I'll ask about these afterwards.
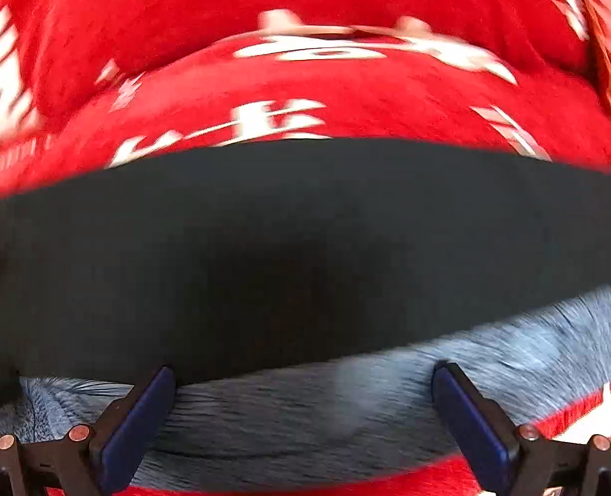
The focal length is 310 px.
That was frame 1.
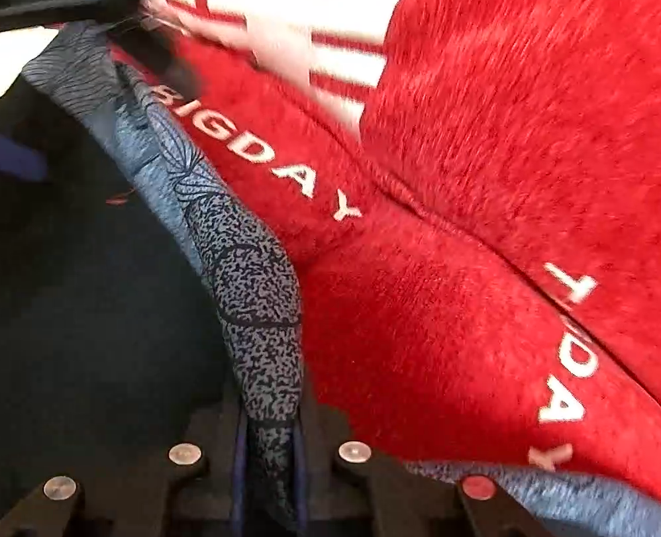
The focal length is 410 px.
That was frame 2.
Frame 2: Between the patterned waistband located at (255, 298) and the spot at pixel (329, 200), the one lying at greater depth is the spot at pixel (329, 200).
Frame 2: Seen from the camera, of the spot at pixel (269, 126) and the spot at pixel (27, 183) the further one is the spot at pixel (269, 126).
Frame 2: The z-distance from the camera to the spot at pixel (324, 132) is 331 mm.
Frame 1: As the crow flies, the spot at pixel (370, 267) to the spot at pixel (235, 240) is 59 mm.
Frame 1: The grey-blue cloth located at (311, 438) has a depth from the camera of 97 mm.
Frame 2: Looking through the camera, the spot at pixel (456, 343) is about 225 mm away.
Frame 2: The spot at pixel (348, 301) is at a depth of 239 mm.
